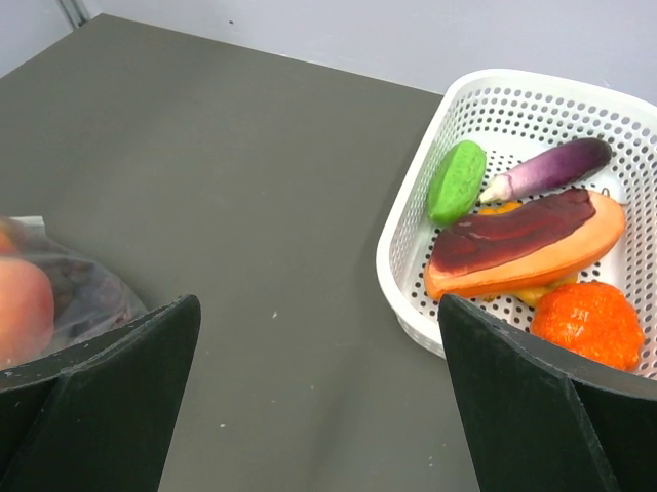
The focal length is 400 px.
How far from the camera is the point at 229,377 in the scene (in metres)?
0.352

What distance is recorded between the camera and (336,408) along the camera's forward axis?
0.336 meters

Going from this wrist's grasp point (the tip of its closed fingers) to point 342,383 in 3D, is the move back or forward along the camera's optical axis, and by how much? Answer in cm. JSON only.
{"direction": "forward", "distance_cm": 19.8}

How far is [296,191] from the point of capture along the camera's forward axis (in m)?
0.475

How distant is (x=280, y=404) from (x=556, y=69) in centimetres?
50.1

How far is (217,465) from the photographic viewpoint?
31.3 cm

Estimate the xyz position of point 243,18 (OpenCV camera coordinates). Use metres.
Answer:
(-0.131, -0.358, 0.617)

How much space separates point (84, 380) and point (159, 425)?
0.141 ft

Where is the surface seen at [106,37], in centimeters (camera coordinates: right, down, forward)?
(-38.1, -36.4, 68.2)

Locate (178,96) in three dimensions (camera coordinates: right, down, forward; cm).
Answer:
(-21.9, -22.3, 58.2)

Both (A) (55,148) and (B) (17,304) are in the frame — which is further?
(A) (55,148)

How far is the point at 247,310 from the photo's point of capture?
38.9 centimetres

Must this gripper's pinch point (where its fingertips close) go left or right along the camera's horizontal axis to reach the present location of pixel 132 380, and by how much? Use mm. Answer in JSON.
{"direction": "left", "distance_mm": 44}

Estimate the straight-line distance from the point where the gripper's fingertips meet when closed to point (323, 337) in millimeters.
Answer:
231

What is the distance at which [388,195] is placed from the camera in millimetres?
468

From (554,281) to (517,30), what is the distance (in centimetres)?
31.6

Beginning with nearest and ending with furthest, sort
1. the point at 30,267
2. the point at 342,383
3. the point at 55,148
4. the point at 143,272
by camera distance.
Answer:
1. the point at 30,267
2. the point at 342,383
3. the point at 143,272
4. the point at 55,148

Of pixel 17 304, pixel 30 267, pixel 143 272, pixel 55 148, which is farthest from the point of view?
pixel 55 148

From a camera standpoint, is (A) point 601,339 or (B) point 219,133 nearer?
(A) point 601,339

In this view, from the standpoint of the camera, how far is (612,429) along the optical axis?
0.199ft

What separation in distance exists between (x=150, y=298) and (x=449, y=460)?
1.008 feet

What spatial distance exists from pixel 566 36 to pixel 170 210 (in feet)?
1.635

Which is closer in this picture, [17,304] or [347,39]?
[17,304]

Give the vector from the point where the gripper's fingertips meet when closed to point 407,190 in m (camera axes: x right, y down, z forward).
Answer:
(0.074, -0.073, 0.209)

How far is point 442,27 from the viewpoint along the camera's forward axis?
507 millimetres

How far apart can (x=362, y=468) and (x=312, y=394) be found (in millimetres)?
70

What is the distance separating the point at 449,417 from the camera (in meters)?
0.330
